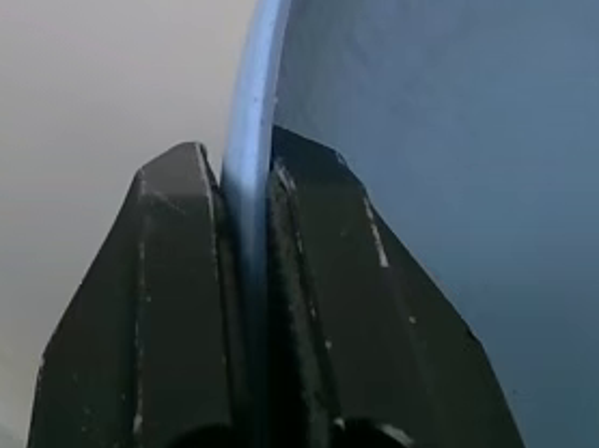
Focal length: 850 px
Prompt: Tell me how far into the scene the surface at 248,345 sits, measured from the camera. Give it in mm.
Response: 73 mm

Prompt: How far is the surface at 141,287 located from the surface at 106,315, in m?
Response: 0.004 m

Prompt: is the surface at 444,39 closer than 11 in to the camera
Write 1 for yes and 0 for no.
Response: 1

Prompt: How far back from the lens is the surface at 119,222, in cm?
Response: 7.7 cm

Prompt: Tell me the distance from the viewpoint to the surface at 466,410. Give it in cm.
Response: 6.7 cm

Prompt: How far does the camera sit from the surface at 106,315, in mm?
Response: 68 mm

